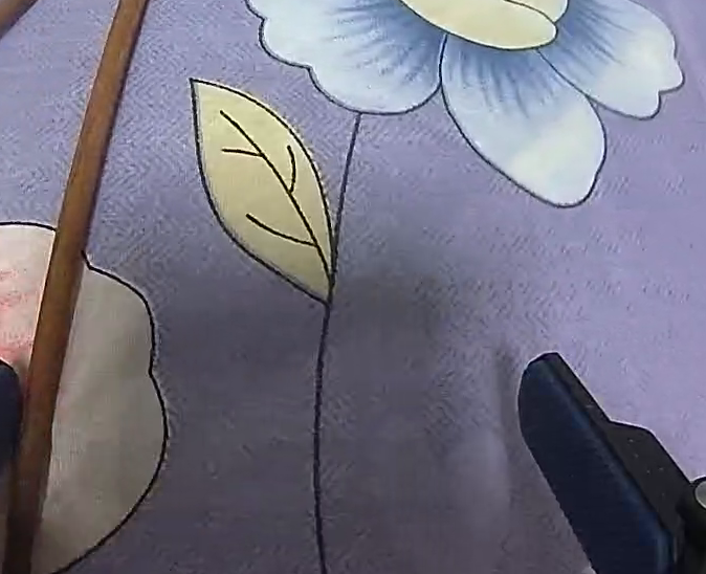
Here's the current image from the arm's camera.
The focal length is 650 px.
I'd like the distance from the camera to point (194, 153). Use a full sentence.
Answer: The distance between the camera and point (194, 153) comes out to 138 mm.
For this image, is the camera closer to point (10, 491) or not, when compared with point (559, 196)?
Answer: yes
Does the camera see point (426, 181) from a shorter distance than point (115, 400)?
Answer: no
Camera distance of point (510, 448)? Use a full sentence.
Answer: Seen from the camera, point (510, 448) lies at a depth of 129 mm.
Looking at this photo, what's the depth of point (455, 506)? Use a full sentence.
Answer: Looking through the camera, point (455, 506) is about 122 mm away.
What is the distance between point (115, 400) and point (10, 491), measured point to point? Use a full sentence.
Answer: The straight-line distance between point (115, 400) and point (10, 491) is 28 mm.
Distance from point (426, 181) to point (510, 448)? Use a full sentence.
Answer: The segment joining point (510, 448) and point (426, 181) has a length of 63 mm.
